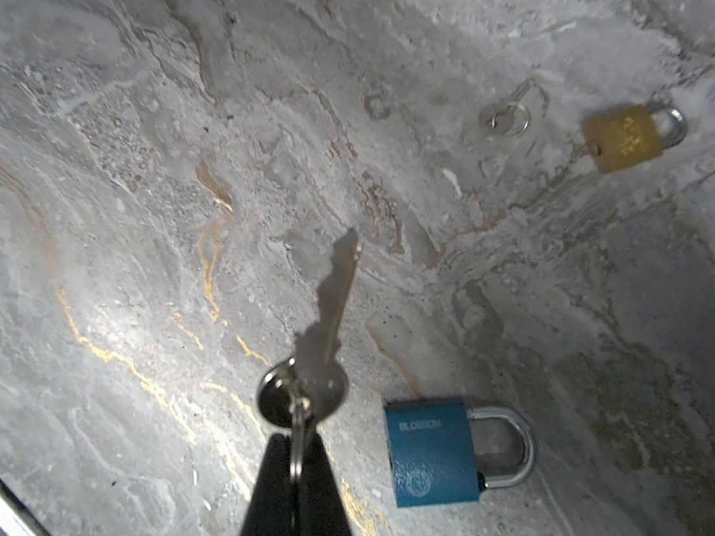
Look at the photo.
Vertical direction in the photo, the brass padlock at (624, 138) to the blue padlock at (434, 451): down.
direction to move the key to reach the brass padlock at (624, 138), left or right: right
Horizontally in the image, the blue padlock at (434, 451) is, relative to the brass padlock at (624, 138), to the left.
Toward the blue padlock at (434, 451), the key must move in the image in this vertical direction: down.
